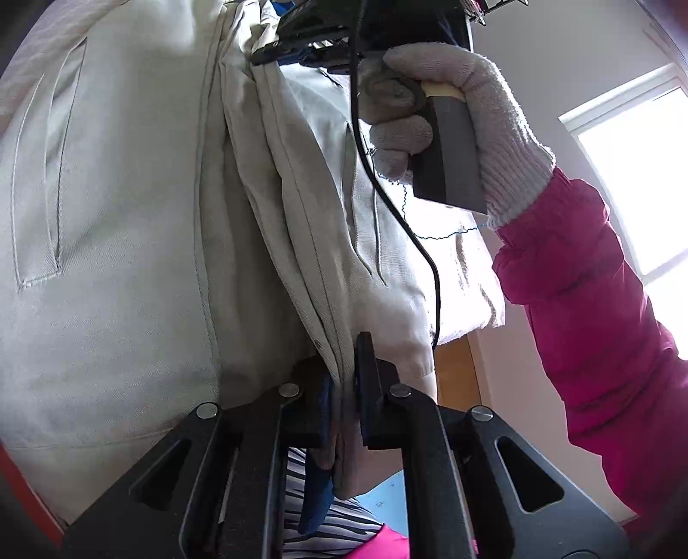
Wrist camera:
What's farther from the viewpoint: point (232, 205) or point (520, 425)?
Point (520, 425).

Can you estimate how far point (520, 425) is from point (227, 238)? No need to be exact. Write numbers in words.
One thousand three hundred twenty-eight millimetres.

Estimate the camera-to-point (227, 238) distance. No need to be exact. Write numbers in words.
One hundred eleven millimetres.

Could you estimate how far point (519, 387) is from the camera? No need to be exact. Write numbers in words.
Nine hundred twenty-one millimetres.

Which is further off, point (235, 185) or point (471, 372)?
Point (471, 372).

